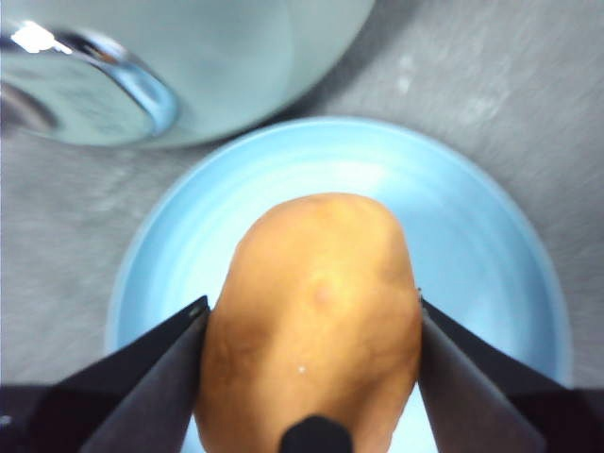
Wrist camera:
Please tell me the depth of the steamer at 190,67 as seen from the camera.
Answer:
About 16.5 centimetres
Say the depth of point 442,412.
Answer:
About 10.5 centimetres
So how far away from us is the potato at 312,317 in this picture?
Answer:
About 9.1 centimetres
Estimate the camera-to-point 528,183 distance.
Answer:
About 22.4 centimetres
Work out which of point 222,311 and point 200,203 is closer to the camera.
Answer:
Point 222,311
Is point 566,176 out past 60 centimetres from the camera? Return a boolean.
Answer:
False
